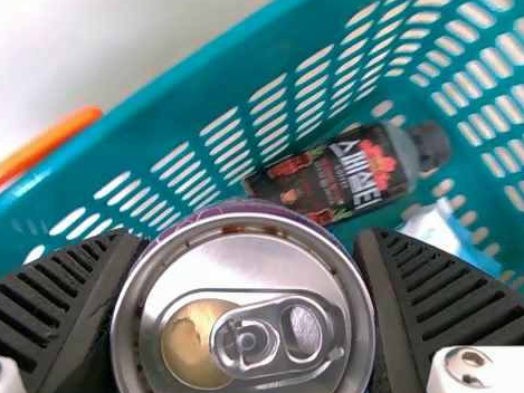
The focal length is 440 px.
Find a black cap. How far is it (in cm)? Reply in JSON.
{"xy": [430, 139], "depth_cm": 34.1}
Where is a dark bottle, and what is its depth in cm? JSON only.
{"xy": [351, 174], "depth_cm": 32.2}
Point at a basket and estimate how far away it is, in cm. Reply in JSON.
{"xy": [487, 38], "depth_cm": 29.4}
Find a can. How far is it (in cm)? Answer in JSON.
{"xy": [244, 317], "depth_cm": 9.4}
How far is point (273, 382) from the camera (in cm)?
9.4
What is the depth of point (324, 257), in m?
0.099
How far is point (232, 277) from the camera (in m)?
0.096
